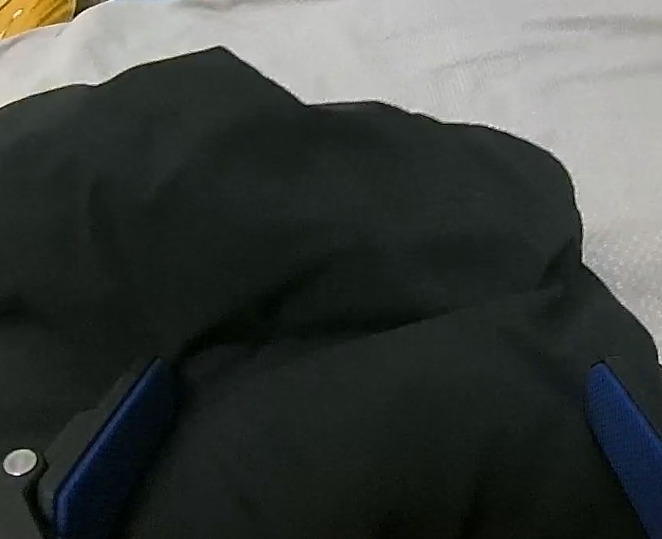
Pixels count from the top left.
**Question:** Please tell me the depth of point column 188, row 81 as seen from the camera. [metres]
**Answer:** 0.132

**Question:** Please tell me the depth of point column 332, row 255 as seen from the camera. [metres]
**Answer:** 0.119

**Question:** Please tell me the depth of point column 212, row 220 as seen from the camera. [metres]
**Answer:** 0.117

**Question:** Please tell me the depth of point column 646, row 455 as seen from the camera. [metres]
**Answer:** 0.073

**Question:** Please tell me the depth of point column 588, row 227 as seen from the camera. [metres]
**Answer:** 0.243

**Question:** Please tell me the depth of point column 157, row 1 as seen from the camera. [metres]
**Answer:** 0.626

